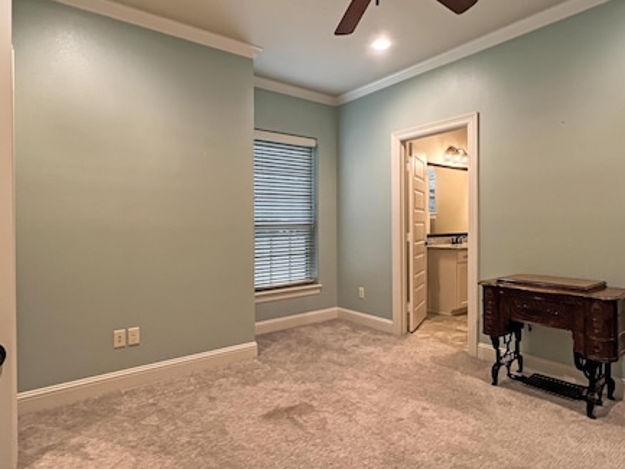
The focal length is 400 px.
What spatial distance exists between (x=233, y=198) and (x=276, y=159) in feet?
4.00

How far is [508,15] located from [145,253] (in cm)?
330

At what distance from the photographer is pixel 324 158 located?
4.85 metres

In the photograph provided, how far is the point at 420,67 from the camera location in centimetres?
389

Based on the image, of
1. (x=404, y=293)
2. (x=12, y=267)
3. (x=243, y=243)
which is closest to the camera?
(x=12, y=267)

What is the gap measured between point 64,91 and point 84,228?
93 cm

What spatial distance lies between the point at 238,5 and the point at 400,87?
1.96 m

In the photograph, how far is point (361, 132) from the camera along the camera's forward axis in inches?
182

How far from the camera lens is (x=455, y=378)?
306cm

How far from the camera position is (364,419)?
95.8 inches

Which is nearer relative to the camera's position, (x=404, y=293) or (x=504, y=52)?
(x=504, y=52)

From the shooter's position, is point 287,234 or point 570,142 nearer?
point 570,142

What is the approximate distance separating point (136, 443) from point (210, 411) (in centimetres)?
48

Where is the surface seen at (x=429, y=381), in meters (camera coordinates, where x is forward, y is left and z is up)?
(3.01, -0.89, -1.12)

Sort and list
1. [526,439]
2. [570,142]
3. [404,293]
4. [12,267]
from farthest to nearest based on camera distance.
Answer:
1. [404,293]
2. [570,142]
3. [526,439]
4. [12,267]

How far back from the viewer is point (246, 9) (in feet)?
9.48

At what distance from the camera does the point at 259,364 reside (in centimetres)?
339

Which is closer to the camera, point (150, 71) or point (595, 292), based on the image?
point (595, 292)

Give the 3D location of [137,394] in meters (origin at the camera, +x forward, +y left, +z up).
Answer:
(2.79, 1.24, -1.14)

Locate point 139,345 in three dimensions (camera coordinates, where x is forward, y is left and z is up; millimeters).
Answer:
(2970, 1304, -838)

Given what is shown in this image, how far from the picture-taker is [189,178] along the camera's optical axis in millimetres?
3222

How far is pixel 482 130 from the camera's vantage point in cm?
346

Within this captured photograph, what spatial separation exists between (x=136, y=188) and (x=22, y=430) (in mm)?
1679
